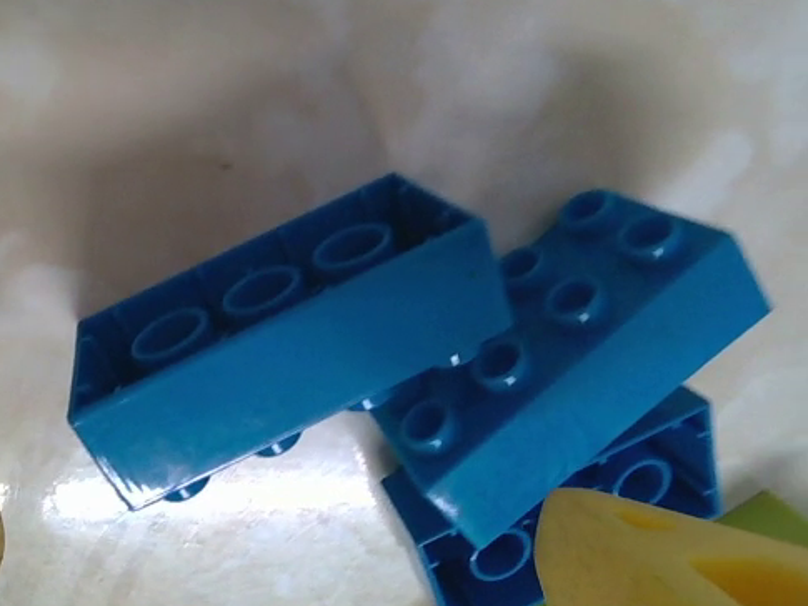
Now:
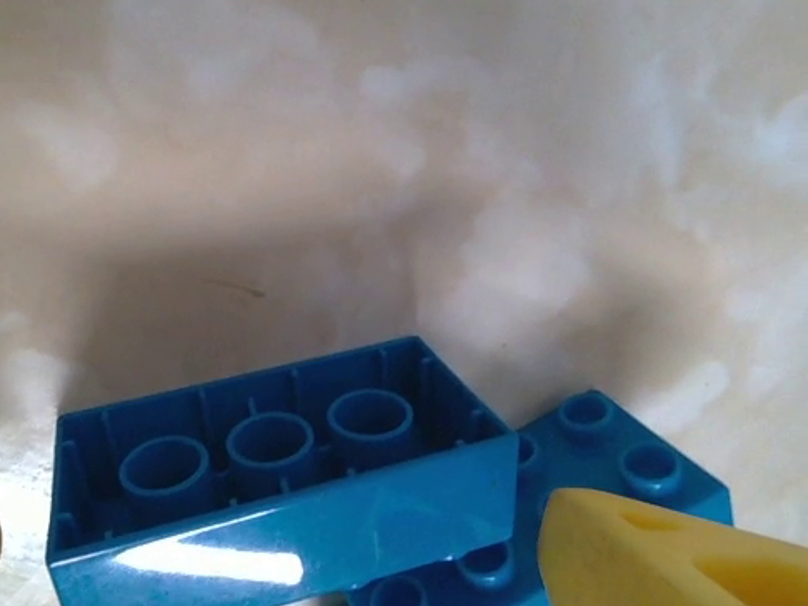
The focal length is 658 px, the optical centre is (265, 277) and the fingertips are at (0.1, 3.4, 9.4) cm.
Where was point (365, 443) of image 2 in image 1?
[346, 267]
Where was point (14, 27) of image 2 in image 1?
out of view
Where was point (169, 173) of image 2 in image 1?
[107, 69]
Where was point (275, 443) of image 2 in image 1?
[266, 291]
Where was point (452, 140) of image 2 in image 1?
out of view
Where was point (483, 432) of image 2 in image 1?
[453, 224]
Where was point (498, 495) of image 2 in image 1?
[481, 285]
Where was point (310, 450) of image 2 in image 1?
[296, 286]
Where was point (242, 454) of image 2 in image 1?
[236, 306]
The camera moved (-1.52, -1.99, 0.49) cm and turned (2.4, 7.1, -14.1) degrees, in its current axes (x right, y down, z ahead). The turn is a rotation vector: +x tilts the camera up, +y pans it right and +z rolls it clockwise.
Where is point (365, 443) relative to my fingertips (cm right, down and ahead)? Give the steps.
Match in image 1: (346, 267)
Lens distortion: small
Without the rotation = (346, 267) rotated by (-2.4, -7.1, 14.1) degrees = (262, 304)
Shift in y = 304 - 443 = -139 px
Pixels from centre = 304 - 277 = 27 px
Depth = (focal length × move down - pixels from centre × move ahead) / shift = (658 × (-1.99) - 27 × 0.49) / (-139) = (-1309.42 - 13.23) / (-139) = -1322.65 / (-139) = 9.5 cm
Right of the camera = (x - centre x) × depth / focal length = (365 - 265) × 9.5 / 658 = 1.4 cm
Down from the camera = (y - centre y) × depth / focal length = (443 - 277) × 9.5 / 658 = 2.4 cm
Offset = (right, down, depth) - fingertips = (1.4, 2.4, 9.5) - (0.1, 3.4, 9.4) = (1.3, -1.0, 0.1) cm
Would the fingertips close on that exact spot? maybe
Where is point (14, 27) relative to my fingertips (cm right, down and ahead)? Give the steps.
Match in image 1: out of view, so can't triangulate
Estimated depth ≈ 8.4 cm
Right of the camera = (x - centre x) × depth / focal length = (14 - 265) × 8.4 / 658 = -3.2 cm
Down from the camera = (y - centre y) × depth / focal length = (27 - 277) × 8.4 / 658 = -3.2 cm
Offset = (right, down, depth) - fingertips = (-3.2, -3.2, 8.4) - (0.1, 3.4, 9.4) = (-3.3, -6.6, -1.0) cm
Would the fingertips close on that exact spot? no
